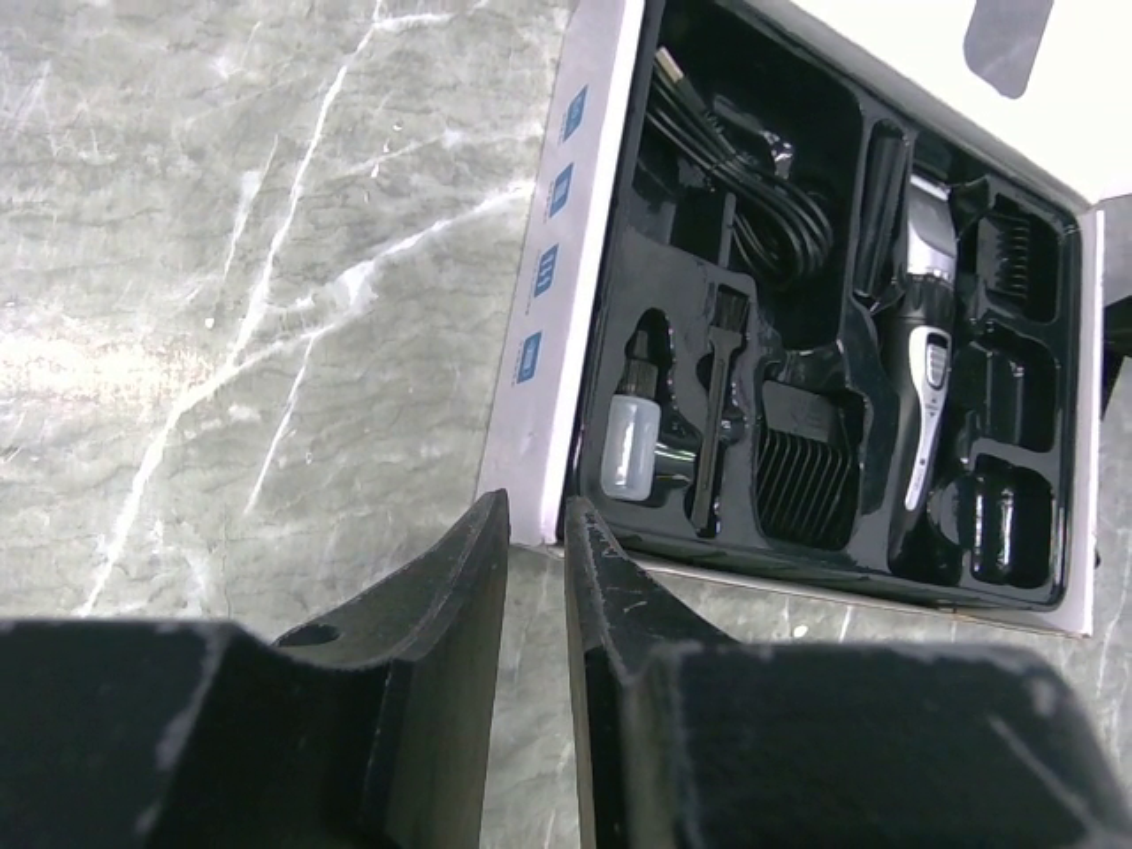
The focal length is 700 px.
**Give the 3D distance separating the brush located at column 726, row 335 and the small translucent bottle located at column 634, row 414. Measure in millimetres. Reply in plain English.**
It's about 47 mm.

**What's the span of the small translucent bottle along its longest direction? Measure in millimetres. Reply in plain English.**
Around 53 mm long.

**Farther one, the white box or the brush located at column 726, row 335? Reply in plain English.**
The farther one is the white box.

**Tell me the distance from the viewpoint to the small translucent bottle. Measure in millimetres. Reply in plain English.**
The depth is 213 mm.

